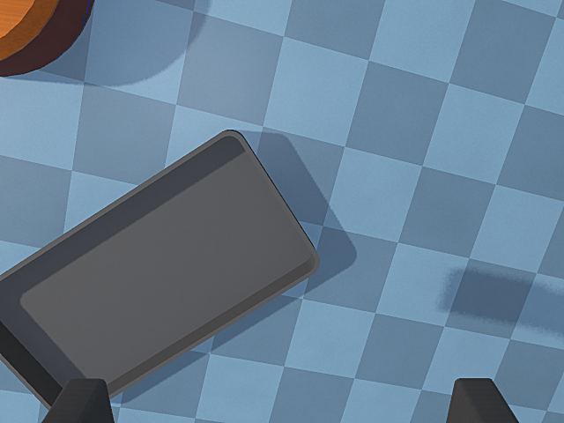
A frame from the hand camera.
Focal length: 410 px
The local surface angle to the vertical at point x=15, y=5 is 90°.
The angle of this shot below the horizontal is 76°.
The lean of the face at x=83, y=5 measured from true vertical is 0°.
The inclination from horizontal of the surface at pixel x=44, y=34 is 90°.
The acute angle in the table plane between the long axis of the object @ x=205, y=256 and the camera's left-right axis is 32°.
